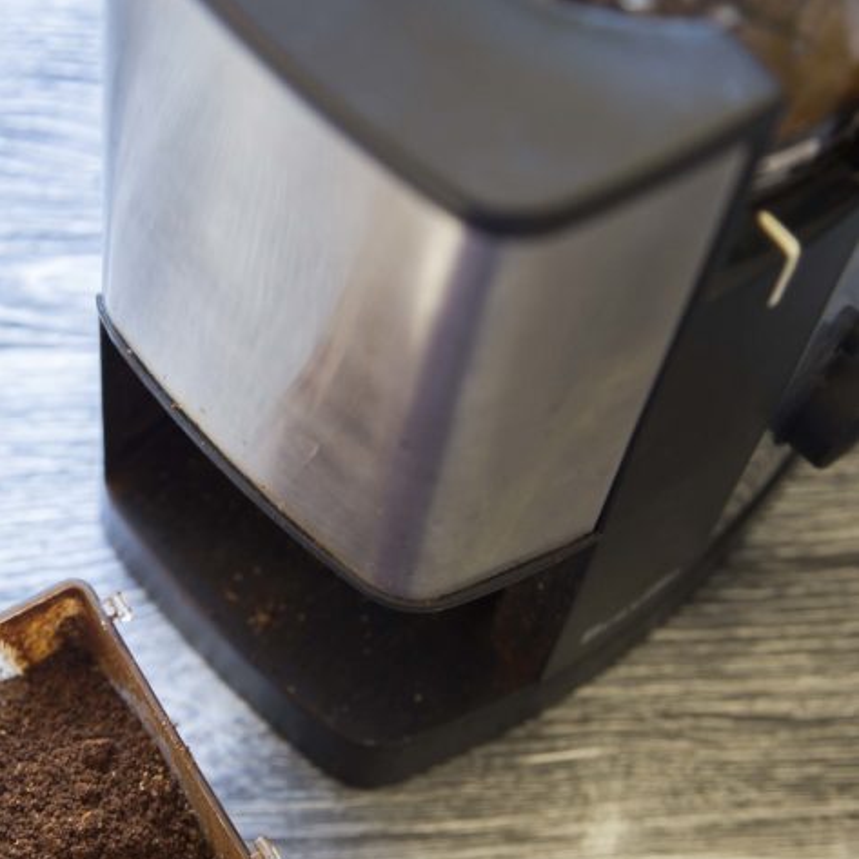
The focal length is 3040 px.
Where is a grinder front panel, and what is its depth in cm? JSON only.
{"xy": [373, 313], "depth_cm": 60.7}
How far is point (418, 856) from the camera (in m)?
0.784
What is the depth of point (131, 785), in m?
0.720
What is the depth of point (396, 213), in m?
0.581
